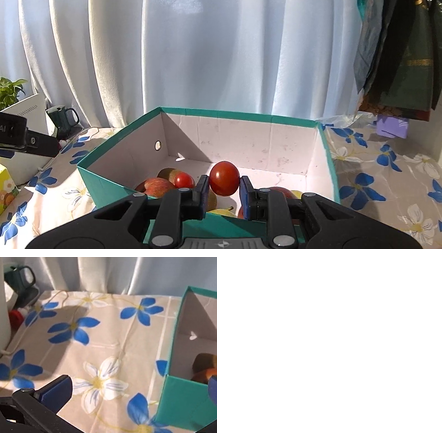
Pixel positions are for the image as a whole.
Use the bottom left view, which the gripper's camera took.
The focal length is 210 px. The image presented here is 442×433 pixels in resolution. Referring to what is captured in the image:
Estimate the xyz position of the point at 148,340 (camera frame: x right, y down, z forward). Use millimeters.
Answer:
(74, -8, 397)

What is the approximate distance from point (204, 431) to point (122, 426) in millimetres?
230

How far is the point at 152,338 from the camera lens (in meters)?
0.402

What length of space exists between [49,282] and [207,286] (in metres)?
0.413

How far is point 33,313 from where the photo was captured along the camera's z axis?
0.473 metres

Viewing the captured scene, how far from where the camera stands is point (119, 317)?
0.451 metres

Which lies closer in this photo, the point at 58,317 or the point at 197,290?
the point at 197,290

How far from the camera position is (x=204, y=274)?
0.475 metres

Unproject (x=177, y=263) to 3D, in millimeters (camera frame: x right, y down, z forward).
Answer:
(157, -189, 451)

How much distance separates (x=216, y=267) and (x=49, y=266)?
41.2 centimetres

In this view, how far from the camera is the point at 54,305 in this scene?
1.622 ft

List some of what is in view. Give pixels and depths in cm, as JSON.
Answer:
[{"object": "flowered tablecloth", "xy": [96, 342], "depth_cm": 39.9}, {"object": "dark green mug", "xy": [20, 278], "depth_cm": 49.1}, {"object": "box", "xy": [183, 401], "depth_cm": 22.2}]

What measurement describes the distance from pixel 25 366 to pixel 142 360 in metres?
0.206

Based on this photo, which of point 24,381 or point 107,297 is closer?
point 24,381

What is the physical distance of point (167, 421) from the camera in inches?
10.44

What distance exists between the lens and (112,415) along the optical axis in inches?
11.43

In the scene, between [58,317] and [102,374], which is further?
[58,317]

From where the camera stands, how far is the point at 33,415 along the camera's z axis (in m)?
0.079
